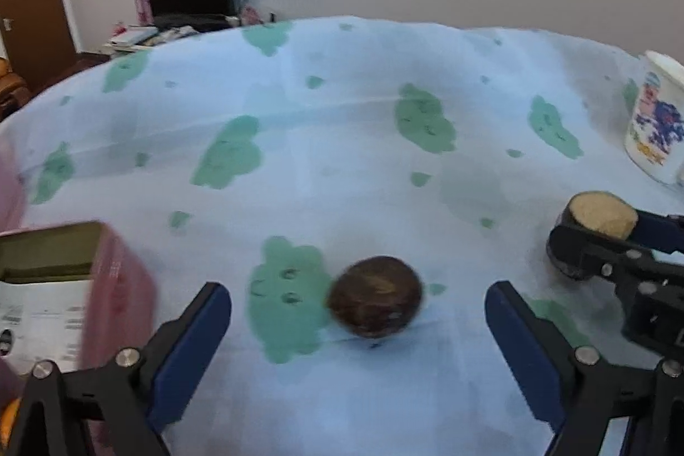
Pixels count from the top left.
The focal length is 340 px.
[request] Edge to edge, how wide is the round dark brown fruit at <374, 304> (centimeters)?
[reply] roughly 3.7 cm
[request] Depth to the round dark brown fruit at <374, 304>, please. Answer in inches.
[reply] roughly 5.0 in
